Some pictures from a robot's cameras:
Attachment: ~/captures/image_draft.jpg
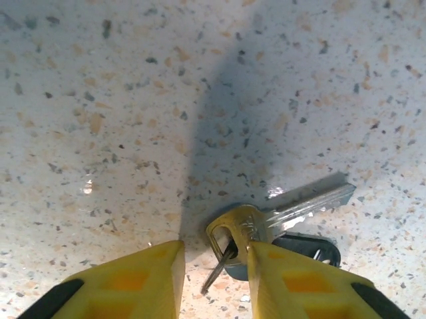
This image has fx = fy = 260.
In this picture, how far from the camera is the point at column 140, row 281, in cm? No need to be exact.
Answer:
7 cm
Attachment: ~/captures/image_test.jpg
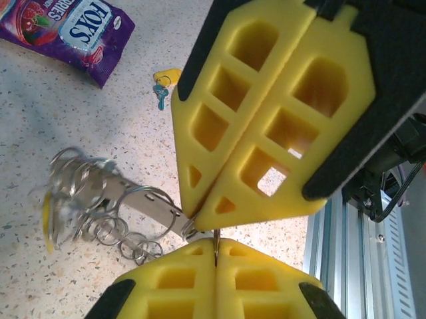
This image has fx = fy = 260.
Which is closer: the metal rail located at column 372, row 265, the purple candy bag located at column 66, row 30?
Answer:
The purple candy bag
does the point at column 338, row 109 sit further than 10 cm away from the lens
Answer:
No
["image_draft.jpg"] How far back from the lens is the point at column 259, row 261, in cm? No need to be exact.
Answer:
7 cm
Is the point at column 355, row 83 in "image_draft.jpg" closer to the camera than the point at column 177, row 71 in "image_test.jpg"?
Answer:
Yes
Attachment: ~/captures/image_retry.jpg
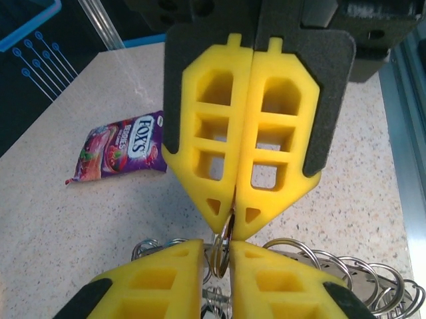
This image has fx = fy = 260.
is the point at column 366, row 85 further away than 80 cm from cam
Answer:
No
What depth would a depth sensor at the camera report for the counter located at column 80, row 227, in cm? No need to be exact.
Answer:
36 cm
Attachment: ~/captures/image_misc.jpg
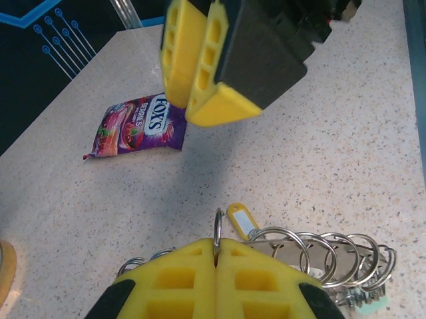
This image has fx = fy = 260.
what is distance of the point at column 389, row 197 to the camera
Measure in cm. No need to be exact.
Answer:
25 cm
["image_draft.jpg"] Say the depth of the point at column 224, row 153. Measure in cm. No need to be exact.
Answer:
8 cm
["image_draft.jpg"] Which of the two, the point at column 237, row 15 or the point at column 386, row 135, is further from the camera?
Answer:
The point at column 386, row 135
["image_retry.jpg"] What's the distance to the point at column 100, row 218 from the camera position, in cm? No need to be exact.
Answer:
36 cm
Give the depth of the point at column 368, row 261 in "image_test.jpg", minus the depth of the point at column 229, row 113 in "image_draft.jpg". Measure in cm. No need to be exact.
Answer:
25 cm
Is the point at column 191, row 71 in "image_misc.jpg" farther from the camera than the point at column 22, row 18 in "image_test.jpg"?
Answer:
No
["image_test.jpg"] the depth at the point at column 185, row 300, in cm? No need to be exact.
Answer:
6 cm
